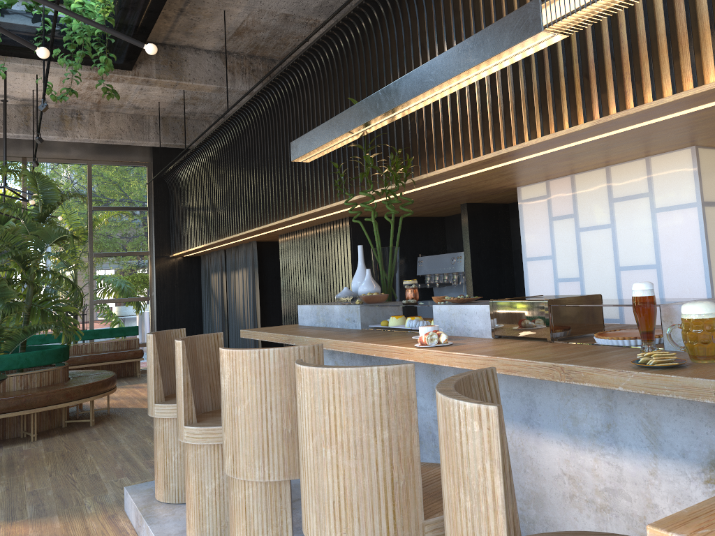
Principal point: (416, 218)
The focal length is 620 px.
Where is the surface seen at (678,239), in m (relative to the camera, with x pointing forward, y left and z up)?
(3.82, -1.61, -0.13)

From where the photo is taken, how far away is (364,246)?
21.3ft

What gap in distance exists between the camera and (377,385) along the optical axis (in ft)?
5.34

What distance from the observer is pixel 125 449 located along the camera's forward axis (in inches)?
218

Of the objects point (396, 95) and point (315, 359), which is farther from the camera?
point (396, 95)

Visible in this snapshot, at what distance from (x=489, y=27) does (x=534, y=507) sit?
6.84ft

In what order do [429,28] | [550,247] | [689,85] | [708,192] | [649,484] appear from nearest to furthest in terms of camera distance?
[649,484]
[689,85]
[708,192]
[429,28]
[550,247]

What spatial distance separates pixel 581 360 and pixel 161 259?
1053 cm

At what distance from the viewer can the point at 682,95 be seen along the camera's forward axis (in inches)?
103

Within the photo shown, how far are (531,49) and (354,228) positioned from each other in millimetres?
3976

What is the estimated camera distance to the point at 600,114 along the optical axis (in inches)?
119

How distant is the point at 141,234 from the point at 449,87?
31.5 ft

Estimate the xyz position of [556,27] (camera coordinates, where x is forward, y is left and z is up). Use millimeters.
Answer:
(2533, -572, 780)

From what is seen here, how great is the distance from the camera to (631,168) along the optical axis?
411 cm

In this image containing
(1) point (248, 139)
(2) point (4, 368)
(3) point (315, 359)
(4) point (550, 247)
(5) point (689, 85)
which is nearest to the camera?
(3) point (315, 359)

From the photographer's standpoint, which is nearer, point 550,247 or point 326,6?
point 550,247

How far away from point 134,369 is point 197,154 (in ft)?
13.4

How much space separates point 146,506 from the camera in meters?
3.55

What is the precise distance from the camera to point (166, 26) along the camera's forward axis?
719 cm

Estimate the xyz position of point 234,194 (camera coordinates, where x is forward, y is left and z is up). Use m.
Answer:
(8.02, 2.35, 0.31)

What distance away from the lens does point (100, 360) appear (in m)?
10.1

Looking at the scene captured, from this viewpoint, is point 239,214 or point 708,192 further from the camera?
point 239,214

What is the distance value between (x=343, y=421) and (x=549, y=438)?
1.18 m
